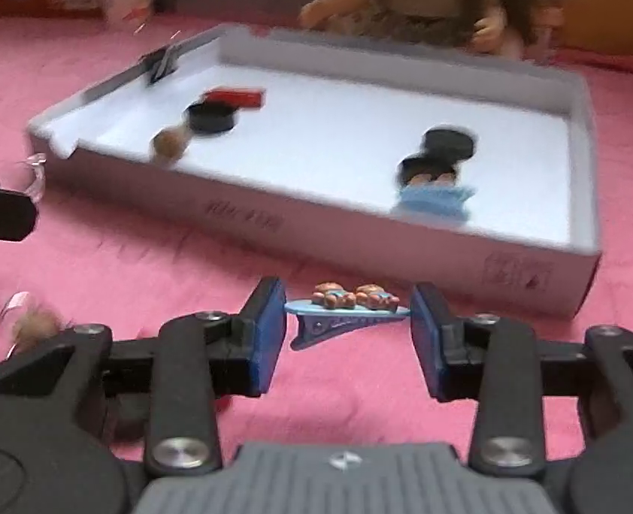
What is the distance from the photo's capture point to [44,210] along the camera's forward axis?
282mm

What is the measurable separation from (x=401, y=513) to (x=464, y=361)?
51 mm

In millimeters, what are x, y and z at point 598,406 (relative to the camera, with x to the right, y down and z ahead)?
(42, 25, 77)

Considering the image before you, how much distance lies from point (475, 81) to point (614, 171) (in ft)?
0.426

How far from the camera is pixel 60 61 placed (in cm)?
48.7

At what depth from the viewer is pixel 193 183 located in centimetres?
25.0

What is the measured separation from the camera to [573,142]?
12.99 inches

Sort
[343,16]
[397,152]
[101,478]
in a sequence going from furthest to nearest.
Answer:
[343,16]
[397,152]
[101,478]

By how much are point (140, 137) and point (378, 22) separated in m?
0.265

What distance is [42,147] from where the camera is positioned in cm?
28.3

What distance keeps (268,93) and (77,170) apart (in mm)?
172

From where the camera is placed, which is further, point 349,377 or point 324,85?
point 324,85

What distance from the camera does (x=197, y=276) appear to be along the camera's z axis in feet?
0.799

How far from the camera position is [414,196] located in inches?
11.02

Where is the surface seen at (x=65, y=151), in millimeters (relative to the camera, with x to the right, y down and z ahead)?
(-135, -52, 276)

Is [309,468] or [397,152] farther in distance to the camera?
[397,152]

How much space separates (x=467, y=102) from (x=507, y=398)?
35.5cm

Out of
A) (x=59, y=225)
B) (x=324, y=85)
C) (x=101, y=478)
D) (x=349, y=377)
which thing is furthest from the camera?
(x=324, y=85)

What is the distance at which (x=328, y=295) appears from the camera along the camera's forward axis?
15.3cm

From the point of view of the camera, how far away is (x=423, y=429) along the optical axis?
18.2 cm

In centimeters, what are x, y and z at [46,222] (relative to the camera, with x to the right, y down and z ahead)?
(-14.2, -1.4, 27.3)

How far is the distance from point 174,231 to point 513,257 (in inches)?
6.16
